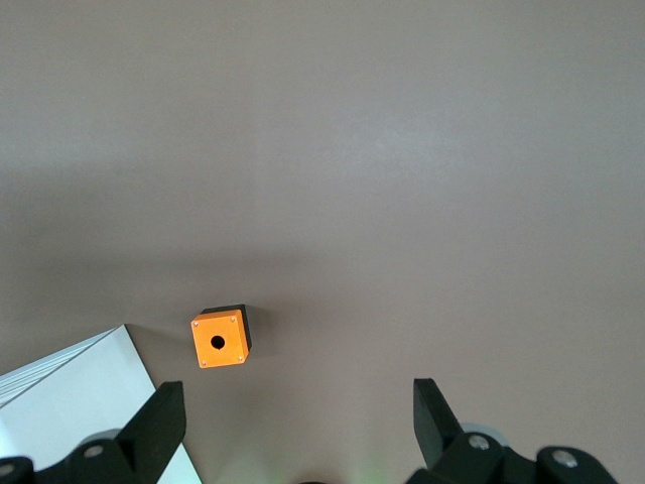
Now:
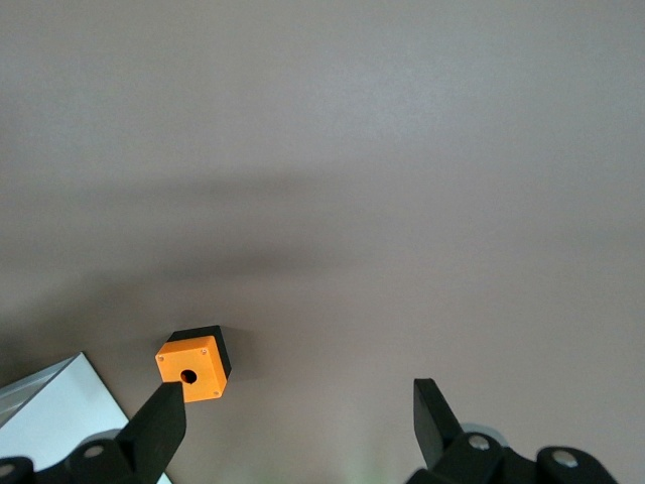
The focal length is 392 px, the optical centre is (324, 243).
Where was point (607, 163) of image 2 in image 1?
[569, 178]
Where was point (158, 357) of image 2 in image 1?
[193, 323]
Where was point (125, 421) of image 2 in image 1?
[152, 391]
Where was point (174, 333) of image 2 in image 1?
[205, 309]
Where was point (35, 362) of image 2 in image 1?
[82, 331]
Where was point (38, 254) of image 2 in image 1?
[99, 234]
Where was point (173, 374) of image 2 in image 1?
[205, 339]
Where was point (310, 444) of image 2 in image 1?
[317, 423]
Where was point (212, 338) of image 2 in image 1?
[239, 311]
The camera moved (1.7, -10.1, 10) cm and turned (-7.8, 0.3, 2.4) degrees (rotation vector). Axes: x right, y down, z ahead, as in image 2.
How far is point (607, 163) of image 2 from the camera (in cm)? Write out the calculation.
In image 1: (569, 178)
Lens distortion: small
With the camera's turn undone = (569, 178) rotated by (7.8, -0.3, -2.4) degrees = (570, 111)
Parallax in y = 111 - 163 = -52 px
Pixels from centre = 111 - 243 = -132 px
Depth = (focal length × move down - pixels from centre × move ahead) / parallax = (392 × (-10.1) - (-132) × 10) / (-52) = (-3959.2 - (-1320)) / (-52) = -2639.2 / (-52) = 50.8 cm
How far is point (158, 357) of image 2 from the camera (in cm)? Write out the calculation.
In image 1: (193, 323)
Lens distortion: small
With the camera's turn undone = (193, 323) rotated by (7.8, -0.3, -2.4) degrees = (196, 274)
Parallax in y = 274 - 357 = -83 px
Pixels from centre = 274 - 243 = 31 px
Depth = (focal length × move down - pixels from centre × move ahead) / parallax = (392 × (-10.1) - 31 × 10) / (-83) = (-3959.2 - 310) / (-83) = -4269.2 / (-83) = 51.4 cm
